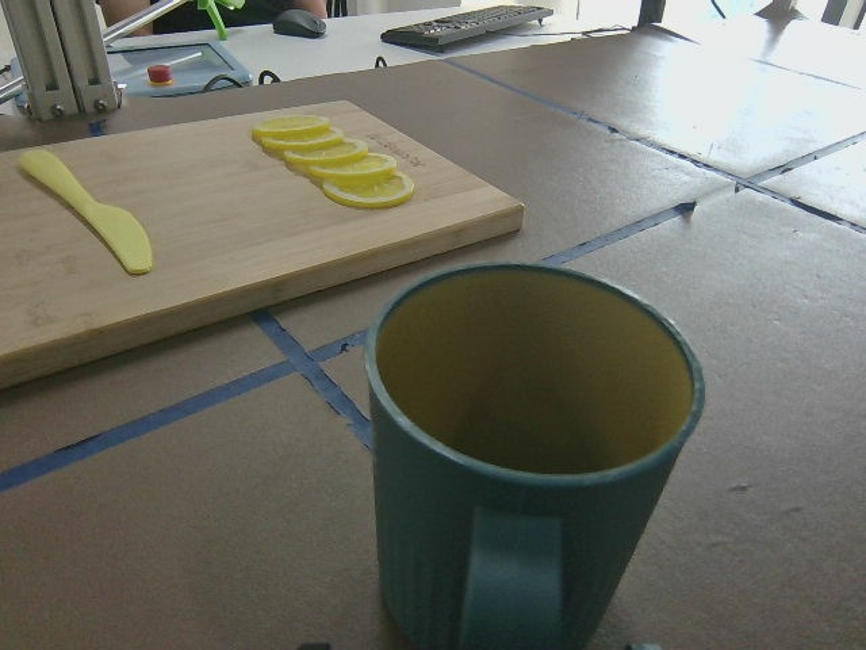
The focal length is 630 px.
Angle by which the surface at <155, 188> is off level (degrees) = 0
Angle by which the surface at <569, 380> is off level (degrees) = 85
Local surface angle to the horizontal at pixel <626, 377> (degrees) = 86
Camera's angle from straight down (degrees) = 54
